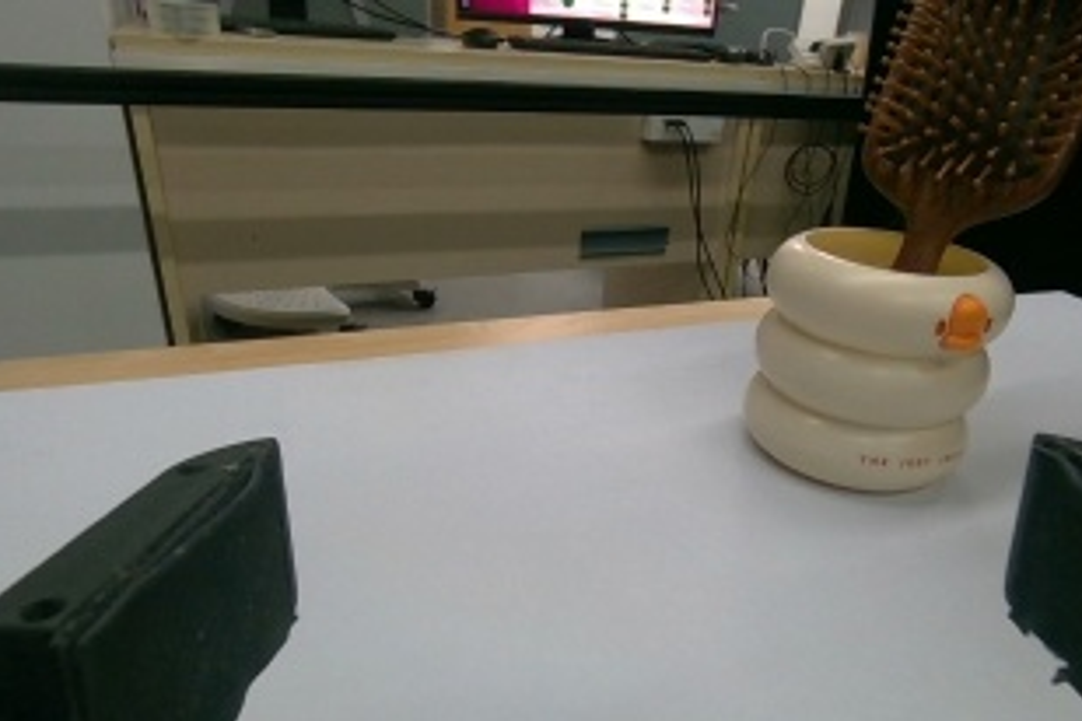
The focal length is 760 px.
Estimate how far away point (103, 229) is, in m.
1.214
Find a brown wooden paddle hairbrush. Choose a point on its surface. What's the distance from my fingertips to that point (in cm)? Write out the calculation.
Where the fingertips would meet: pixel (633, 470), depth: about 11.4 cm
Brown wooden paddle hairbrush: pixel (985, 92), depth: about 30.5 cm
Ahead = object depth - fingertip depth = 30.5 - 11.4 = 19.1 cm
Right of the fingertips: about 15.9 cm
Down from the fingertips: about -14.0 cm
Straight-line distance = sqrt(ahead^2 + right^2 + down^2) = sqrt(19.1^2 + 15.9^2 + (-14.0)^2) = 28.5 cm
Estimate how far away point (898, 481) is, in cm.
32.9
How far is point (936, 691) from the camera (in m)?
0.237
